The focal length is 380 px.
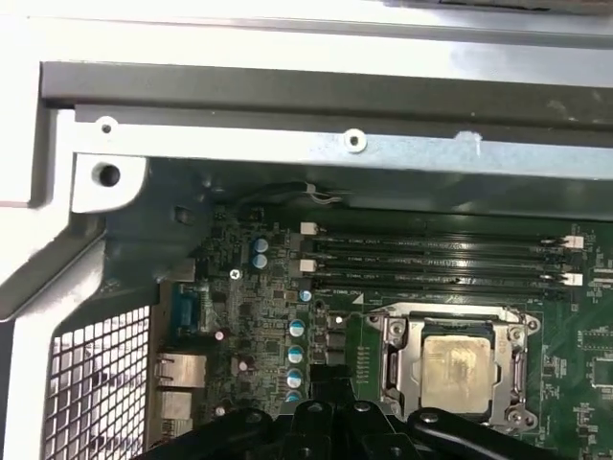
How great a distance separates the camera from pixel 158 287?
0.632 ft

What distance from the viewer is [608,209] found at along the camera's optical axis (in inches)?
7.65

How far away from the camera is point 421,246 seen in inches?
8.76

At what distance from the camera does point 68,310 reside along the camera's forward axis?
0.090m

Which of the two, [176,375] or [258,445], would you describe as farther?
[176,375]

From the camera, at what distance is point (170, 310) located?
8.18 inches

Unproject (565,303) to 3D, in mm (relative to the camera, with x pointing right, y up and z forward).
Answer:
(155, -41, 223)

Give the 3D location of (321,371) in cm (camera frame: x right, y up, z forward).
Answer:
(0.7, -5.3, 14.6)

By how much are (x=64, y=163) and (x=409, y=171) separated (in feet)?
0.233

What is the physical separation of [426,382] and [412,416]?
11.7cm

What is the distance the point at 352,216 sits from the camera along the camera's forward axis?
22.4cm

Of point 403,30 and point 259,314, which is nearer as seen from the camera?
point 259,314

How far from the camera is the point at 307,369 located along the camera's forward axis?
0.724 feet

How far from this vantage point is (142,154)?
77 millimetres

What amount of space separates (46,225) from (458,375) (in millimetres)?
211

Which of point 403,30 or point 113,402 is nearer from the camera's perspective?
point 113,402

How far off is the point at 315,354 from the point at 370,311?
0.040 meters

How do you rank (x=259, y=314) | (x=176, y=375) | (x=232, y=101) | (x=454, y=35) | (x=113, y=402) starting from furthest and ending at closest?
(x=454, y=35), (x=259, y=314), (x=176, y=375), (x=113, y=402), (x=232, y=101)

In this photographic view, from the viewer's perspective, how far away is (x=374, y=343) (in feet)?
0.727

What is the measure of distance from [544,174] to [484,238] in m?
0.158

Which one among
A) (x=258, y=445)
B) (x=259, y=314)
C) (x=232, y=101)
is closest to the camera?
(x=232, y=101)

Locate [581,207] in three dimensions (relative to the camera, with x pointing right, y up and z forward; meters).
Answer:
(0.140, 0.014, 0.190)

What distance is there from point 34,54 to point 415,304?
0.203 m
